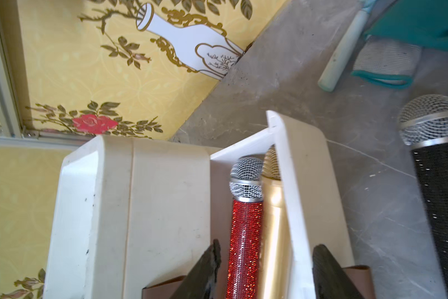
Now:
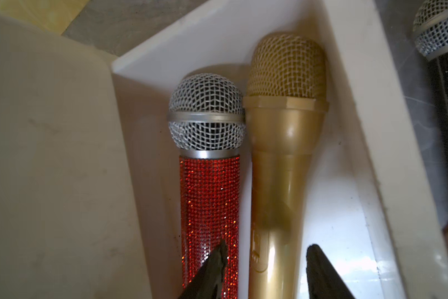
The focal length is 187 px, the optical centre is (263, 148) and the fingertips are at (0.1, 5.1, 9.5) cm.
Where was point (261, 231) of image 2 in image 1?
[267, 245]
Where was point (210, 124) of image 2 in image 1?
[244, 185]
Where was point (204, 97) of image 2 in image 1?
[243, 172]
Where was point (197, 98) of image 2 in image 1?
[240, 172]
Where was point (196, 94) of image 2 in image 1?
[240, 170]
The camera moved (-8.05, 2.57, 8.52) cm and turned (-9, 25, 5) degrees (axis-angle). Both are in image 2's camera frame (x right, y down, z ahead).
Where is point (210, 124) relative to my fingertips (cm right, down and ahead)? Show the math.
Match in image 1: (244, 185)
Lens distortion: small
Corrected for the turn = (244, 185) rotated by (9, -25, -5) degrees = (156, 164)
Shift in x = 156 - 210 = -54 px
Pixels from centre = 156 - 263 = -107 px
Depth = (focal length * move right - pixels from centre * move ahead) / shift = (187 * (-8.05) - (-107) * 8.52) / (-54) = (-1505.35 - (-911.64)) / (-54) = -593.71 / (-54) = 11.0 cm
Right of the camera = (x - centre x) * depth / focal length = (210 - 263) * 11.0 / 187 = -3.1 cm
Down from the camera = (y - centre y) * depth / focal length = (124 - 148) * 11.0 / 187 = -1.4 cm
Offset = (right, down, depth) - fingertips = (-3.1, -1.4, 11.0) - (0.1, 5.1, 9.5) = (-3.2, -6.5, 1.5) cm
Between the fingers? no
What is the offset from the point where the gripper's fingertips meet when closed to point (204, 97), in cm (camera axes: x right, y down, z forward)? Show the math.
Match in image 1: (243, 172)
Lens distortion: small
Corrected for the turn = (243, 172) rotated by (9, -25, -5) degrees = (152, 149)
Shift in x = 152 - 204 = -52 px
Pixels from centre = 152 - 263 = -111 px
Depth = (focal length * move right - pixels from centre * move ahead) / shift = (187 * (-8.05) - (-111) * 8.52) / (-52) = (-1505.35 - (-945.72)) / (-52) = -559.63 / (-52) = 10.8 cm
Right of the camera ≈ -3.4 cm
Down from the camera ≈ -2.7 cm
Offset = (right, down, depth) - fingertips = (-3.4, -2.7, 10.8) - (0.1, 5.1, 9.5) = (-3.5, -7.8, 1.3) cm
Between the fingers? no
